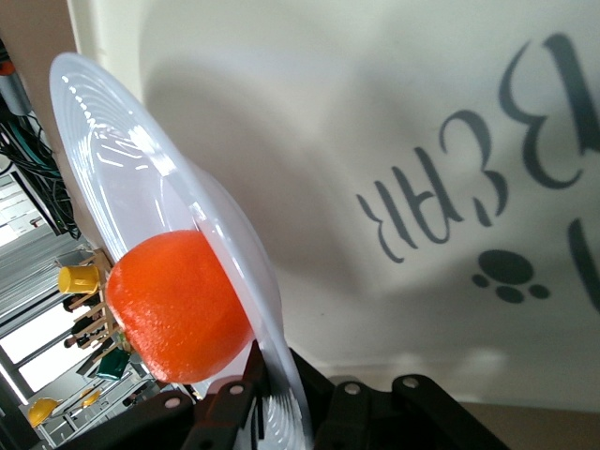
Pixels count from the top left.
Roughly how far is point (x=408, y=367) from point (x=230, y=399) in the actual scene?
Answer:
0.094 m
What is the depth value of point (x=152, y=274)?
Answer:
0.142 m
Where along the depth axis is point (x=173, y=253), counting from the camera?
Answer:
0.148 m
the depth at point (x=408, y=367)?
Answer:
0.170 m
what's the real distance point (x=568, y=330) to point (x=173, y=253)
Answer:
0.137 m
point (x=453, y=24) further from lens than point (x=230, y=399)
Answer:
nope
